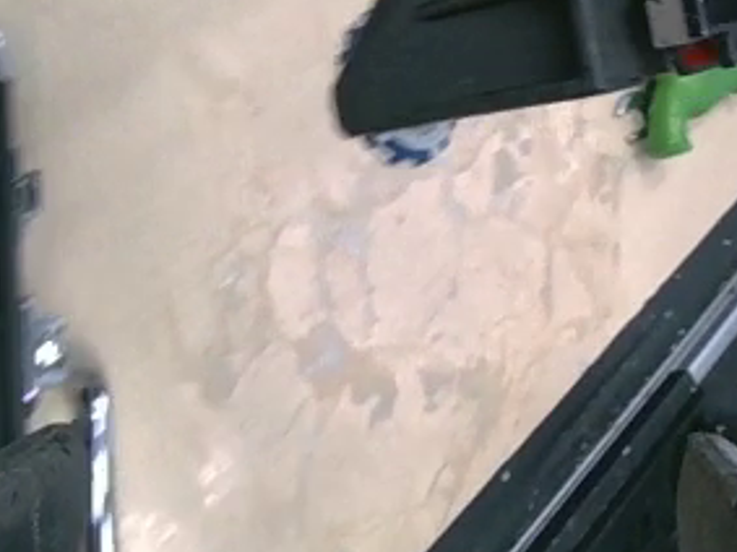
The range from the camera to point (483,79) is 23.6 cm.
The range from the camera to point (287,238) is 41.7 cm.
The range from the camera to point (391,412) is 43.3 cm.
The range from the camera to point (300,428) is 40.8 cm.
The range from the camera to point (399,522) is 42.8 cm.
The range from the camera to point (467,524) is 44.7 cm.
